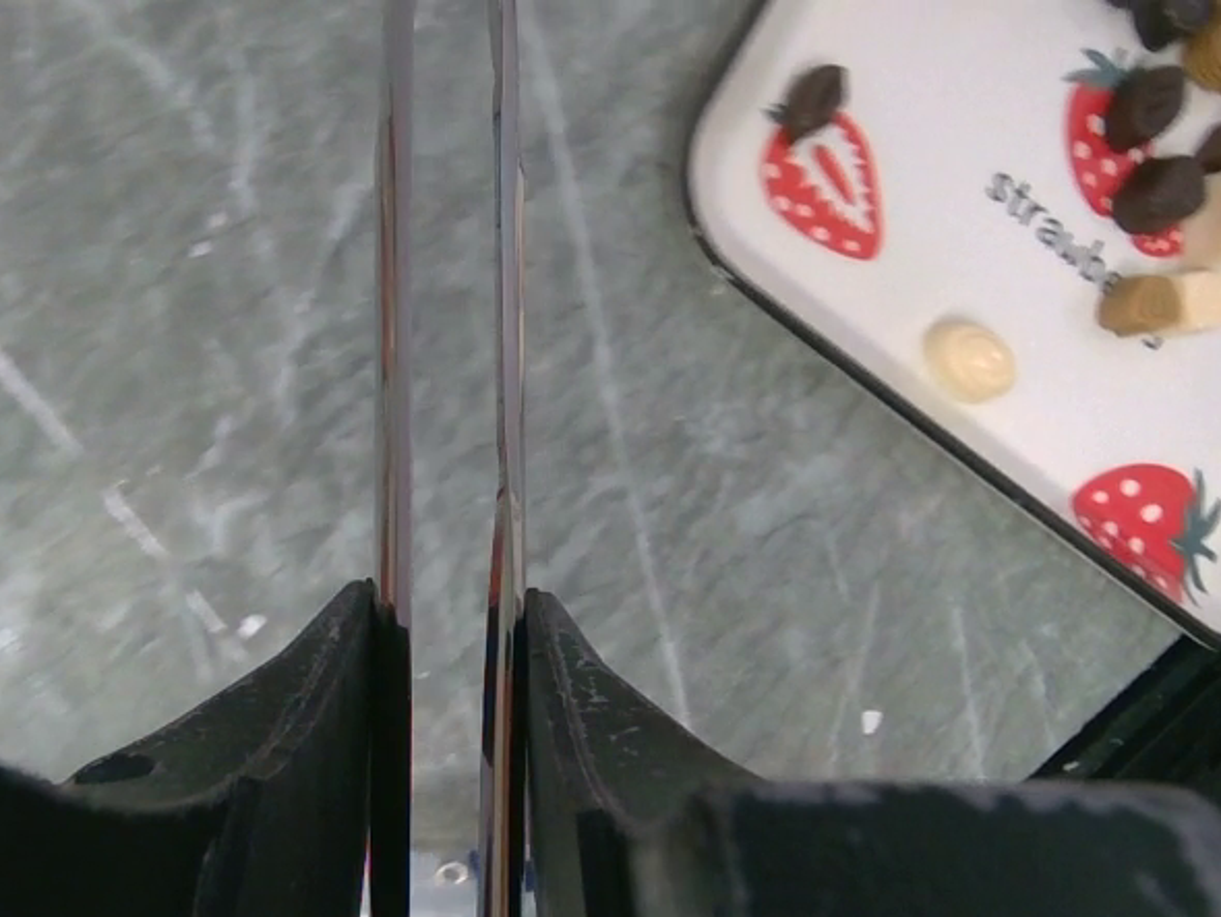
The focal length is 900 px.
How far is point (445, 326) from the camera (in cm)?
30.1
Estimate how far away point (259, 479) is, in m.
0.291
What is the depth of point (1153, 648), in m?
0.390
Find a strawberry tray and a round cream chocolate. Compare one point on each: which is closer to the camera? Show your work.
Strawberry tray: at (1182, 446), depth ≈ 38.0 cm
Round cream chocolate: at (969, 357), depth ≈ 33.5 cm
Comparison: 33.5 < 38.0
Answer: round cream chocolate
